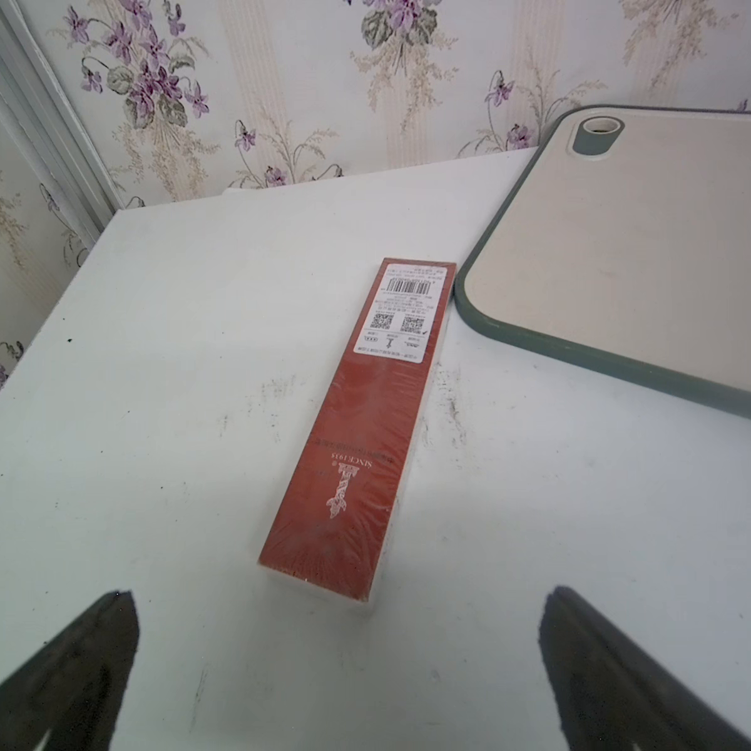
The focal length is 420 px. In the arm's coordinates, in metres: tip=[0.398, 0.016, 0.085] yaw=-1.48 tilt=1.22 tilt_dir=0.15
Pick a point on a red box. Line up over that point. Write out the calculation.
Red box: pixel (327, 538)
Going straight down, the gripper lands at: (377, 672)
Gap right in the picture ≈ -0.017 m
Gap up in the picture ≈ 0.044 m
Picture right, in the arm's axes = (cos(yaw), sin(yaw)) = (cos(-1.48), sin(-1.48)) = (0.091, -0.996)
Picture up, in the arm's axes = (-sin(yaw), cos(yaw)) = (0.996, 0.091)
Move = gap right * picture right + gap up * picture up = -0.017 * (0.091, -0.996) + 0.044 * (0.996, 0.091) = (0.042, 0.021) m
Target = tip + move = (0.398, 0.016) + (0.042, 0.021) = (0.440, 0.037) m
Length of the move = sqrt(0.042^2 + 0.021^2) = 0.047 m
Lined up to begin with (within 0.02 m)? 0.047 >= 0.02, so no
